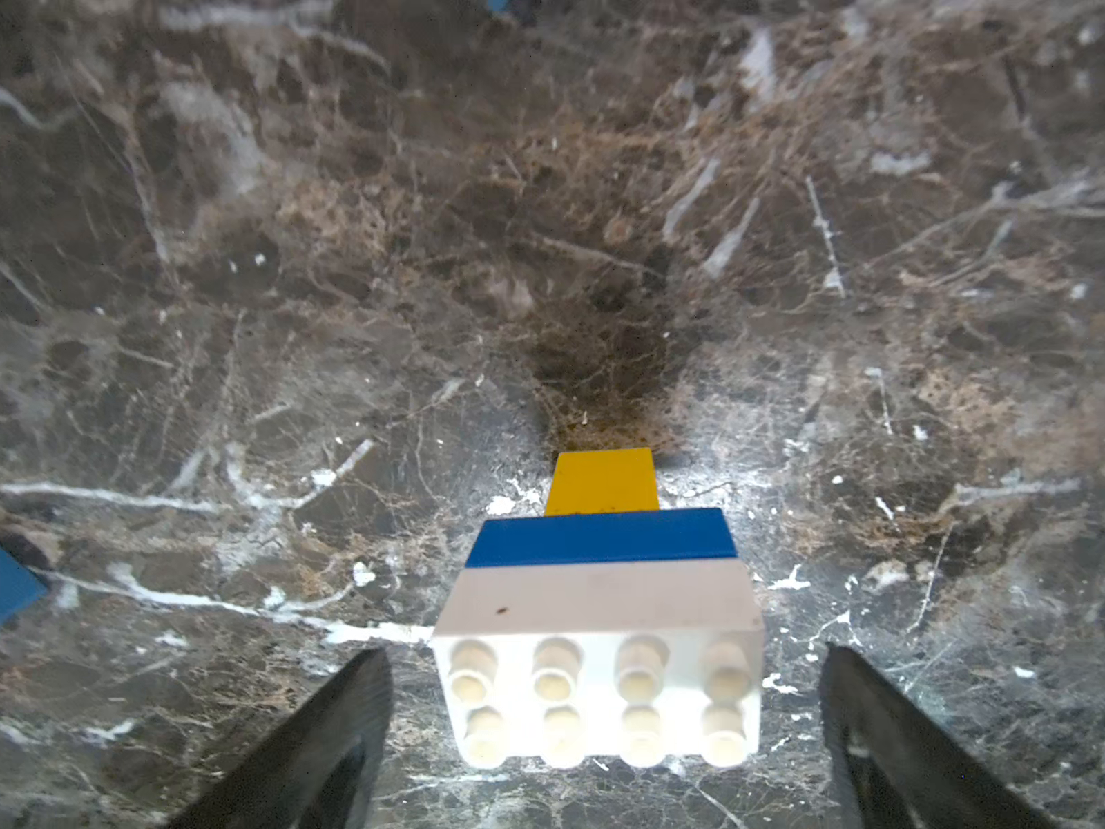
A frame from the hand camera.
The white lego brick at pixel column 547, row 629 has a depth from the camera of 0.089 m.
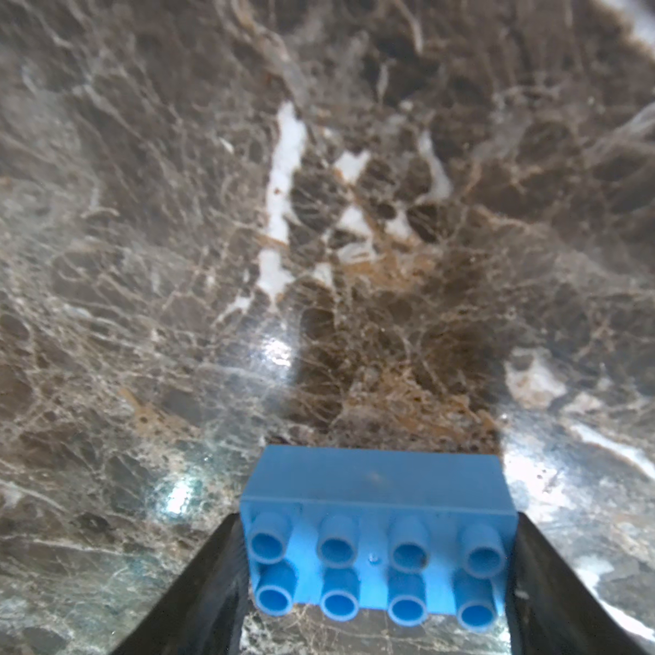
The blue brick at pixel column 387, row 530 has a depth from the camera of 0.082 m.
